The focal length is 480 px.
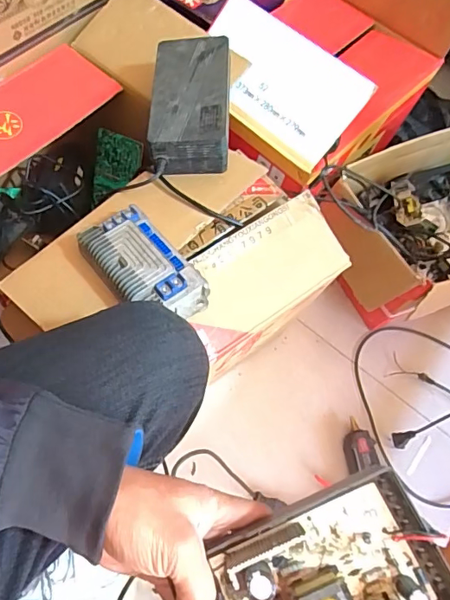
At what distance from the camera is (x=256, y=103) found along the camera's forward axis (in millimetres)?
743

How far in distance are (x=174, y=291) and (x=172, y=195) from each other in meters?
0.168

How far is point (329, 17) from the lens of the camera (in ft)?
2.911

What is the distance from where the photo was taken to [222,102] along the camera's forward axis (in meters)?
0.624

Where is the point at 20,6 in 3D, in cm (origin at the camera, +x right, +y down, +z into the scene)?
(-30.5, -43.2, 64.8)

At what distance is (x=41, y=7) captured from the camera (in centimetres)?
67.7

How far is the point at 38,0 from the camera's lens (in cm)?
66.6

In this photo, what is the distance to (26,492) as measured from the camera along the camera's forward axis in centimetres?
28.7

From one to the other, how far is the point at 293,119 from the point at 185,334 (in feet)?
1.515

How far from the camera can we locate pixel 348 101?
70.1cm

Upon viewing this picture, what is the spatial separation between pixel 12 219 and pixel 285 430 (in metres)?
0.608

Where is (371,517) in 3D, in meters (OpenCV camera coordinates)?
(0.092, 0.144, 0.347)

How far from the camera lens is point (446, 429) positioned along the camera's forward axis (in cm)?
89.8

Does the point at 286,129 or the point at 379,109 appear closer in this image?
the point at 286,129

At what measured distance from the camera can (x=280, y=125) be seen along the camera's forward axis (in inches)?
29.05

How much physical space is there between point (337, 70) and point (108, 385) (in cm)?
57.1

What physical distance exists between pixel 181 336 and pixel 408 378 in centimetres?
63.6

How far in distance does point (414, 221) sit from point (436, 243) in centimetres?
5.9

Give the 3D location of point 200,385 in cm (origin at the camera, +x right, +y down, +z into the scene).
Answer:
(-2.6, 7.0, 40.3)
